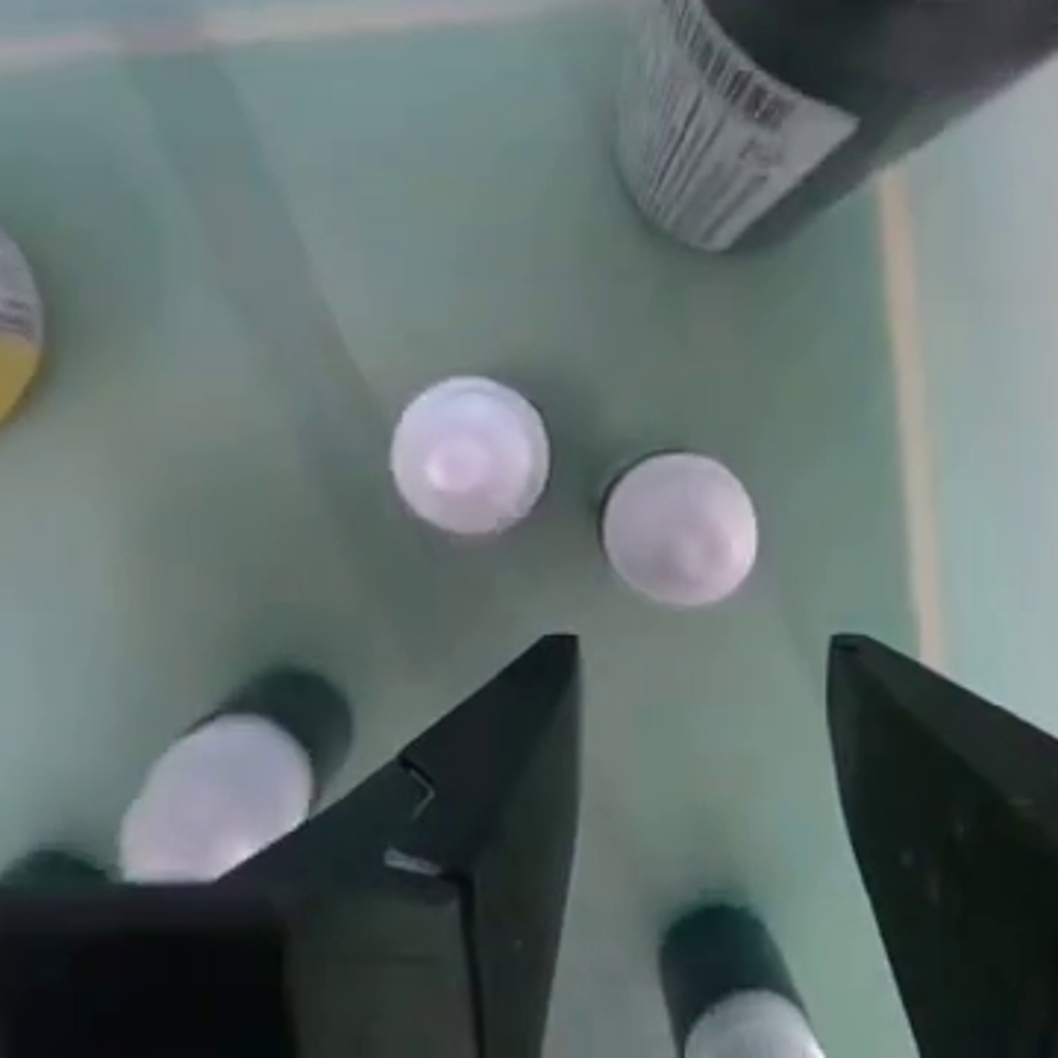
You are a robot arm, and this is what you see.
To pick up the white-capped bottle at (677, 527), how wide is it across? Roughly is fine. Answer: 2cm
